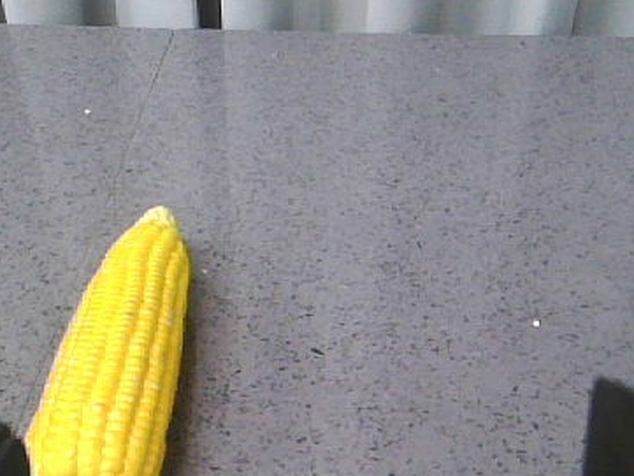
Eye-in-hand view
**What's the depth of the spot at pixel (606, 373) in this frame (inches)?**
roughly 15.2 inches

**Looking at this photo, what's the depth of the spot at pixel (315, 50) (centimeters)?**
roughly 65.2 centimeters

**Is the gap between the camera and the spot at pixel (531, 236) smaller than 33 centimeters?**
nope

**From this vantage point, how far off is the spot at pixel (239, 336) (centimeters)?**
roughly 40.2 centimeters

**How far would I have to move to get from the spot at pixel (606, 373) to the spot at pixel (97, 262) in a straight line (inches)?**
roughly 9.9 inches

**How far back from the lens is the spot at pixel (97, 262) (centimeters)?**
roughly 44.4 centimeters

